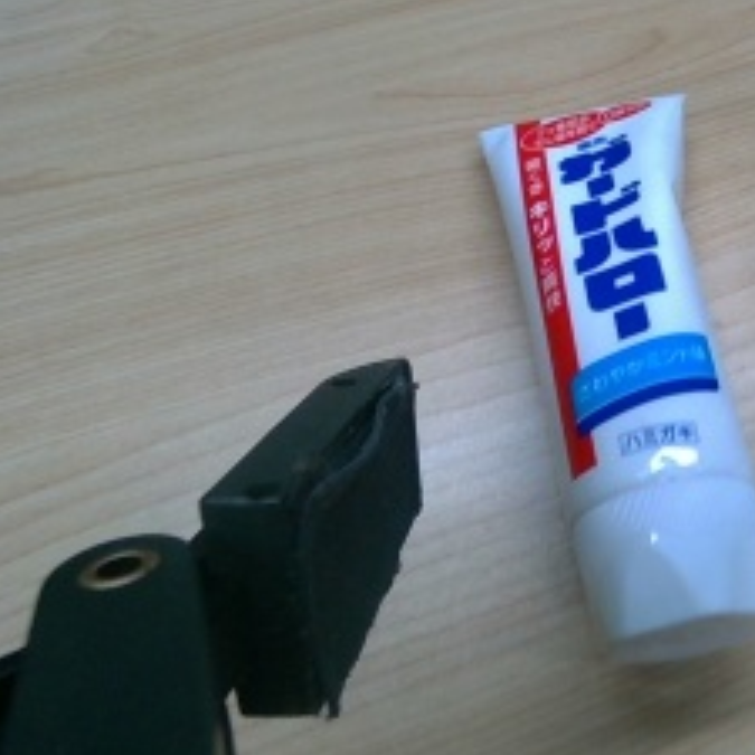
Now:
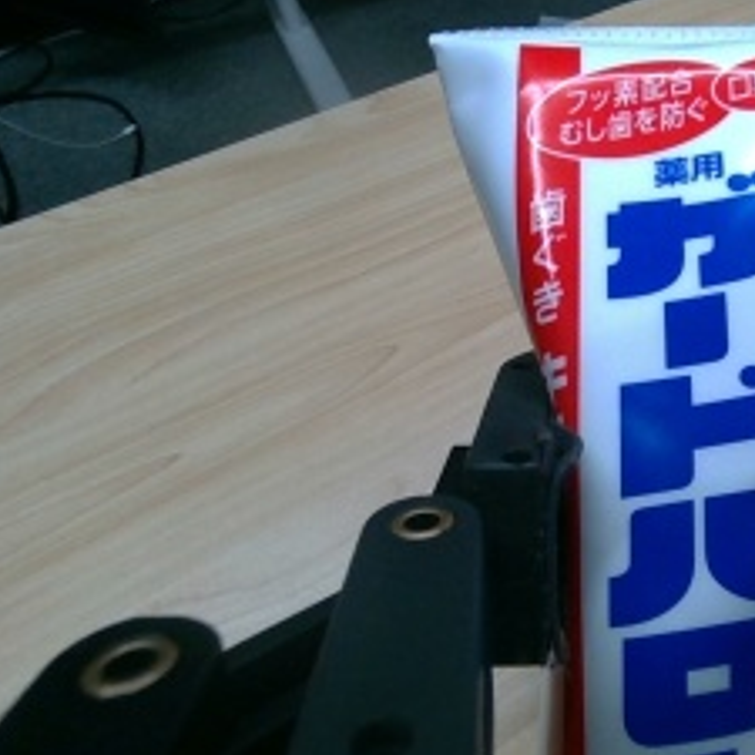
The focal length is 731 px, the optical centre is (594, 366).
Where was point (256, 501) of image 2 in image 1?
[495, 25]
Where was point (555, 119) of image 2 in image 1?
moved
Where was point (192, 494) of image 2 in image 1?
[426, 10]
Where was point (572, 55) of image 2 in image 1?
moved
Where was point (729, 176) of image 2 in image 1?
moved
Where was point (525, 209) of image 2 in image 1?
moved
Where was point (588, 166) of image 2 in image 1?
moved
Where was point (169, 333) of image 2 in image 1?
out of view
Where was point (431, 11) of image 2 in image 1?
out of view
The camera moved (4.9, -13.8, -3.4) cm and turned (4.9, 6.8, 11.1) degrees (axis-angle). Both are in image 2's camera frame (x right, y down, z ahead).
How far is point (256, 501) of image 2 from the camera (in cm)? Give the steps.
Match in image 1: (495, 25)
Lens distortion: small
Without the rotation = (495, 25) rotated by (-4.9, -6.8, -11.1) degrees = (352, 123)
Shift in y = 123 - 501 = -378 px
Pixels from centre = 123 - 366 = -243 px
Depth = (focal length * move down - pixels from centre * move ahead) / shift = (731 * (-13.8) - (-243) * (-3.4)) / (-378) = (-10087.8 - 826.2) / (-378) = -10914 / (-378) = 28.9 cm
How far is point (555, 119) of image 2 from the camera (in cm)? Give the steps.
Match in image 1: it moved, so can't triangulate
Estimated depth ≈ 7.8 cm
